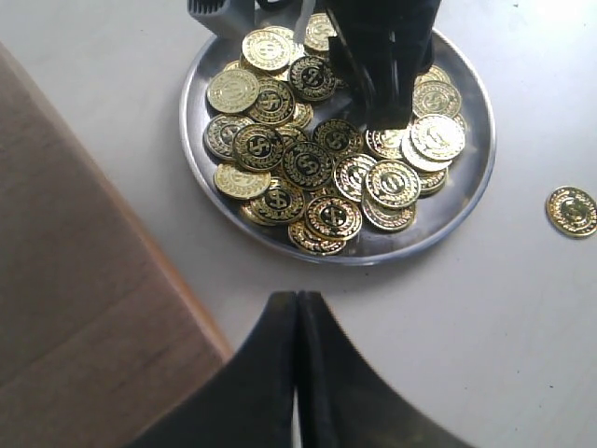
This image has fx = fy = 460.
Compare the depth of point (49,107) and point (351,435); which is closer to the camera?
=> Point (351,435).
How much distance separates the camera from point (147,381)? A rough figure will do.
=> About 139 mm.
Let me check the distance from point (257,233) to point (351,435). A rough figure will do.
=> About 200 mm.
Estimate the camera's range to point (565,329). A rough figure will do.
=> About 259 mm.
